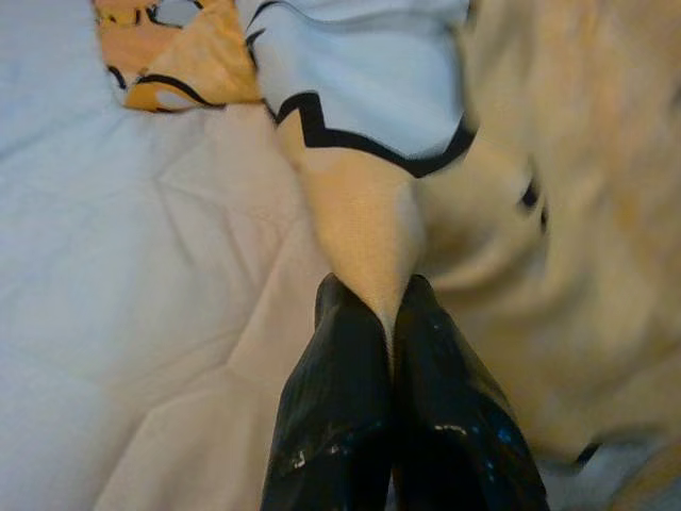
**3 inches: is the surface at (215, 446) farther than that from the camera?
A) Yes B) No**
A

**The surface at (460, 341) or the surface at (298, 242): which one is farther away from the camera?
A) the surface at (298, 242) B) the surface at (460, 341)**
A

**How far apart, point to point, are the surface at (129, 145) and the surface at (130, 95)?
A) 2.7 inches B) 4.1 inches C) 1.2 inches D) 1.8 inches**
A

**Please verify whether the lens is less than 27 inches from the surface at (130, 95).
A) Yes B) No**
A

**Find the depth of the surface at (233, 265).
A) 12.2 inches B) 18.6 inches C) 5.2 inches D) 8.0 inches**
D

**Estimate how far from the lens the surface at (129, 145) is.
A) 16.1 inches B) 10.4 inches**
B

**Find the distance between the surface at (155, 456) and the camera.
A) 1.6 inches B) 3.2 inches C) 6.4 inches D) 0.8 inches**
C

